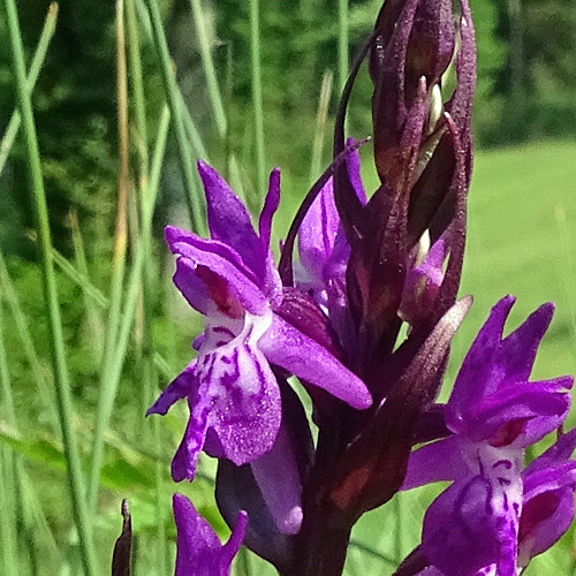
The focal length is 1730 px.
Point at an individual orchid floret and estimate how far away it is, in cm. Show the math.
Position in the image: (241, 335)
Endpoints: (213, 169), (250, 460)
Apparent size = √((250 − 213)² + (460 − 169)²) = 293 px
True size ≈ 1.9 cm
Distance = focal length × true size ÷ apparent size = 1730 × 1.9 ÷ 293 = 11.2 cm
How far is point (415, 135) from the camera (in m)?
0.113
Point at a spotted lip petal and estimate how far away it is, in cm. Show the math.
Position in the image: (230, 408)
Endpoints: (190, 479), (251, 328)
Apparent size = √((251 − 190)² + (479 − 328)²) = 163 px
True size ≈ 1.0 cm
Distance = focal length × true size ÷ apparent size = 1730 × 1.0 ÷ 163 = 10.6 cm
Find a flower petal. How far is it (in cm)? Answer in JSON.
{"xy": [478, 366], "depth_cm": 11.6}
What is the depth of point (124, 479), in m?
0.159
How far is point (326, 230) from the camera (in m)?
0.128
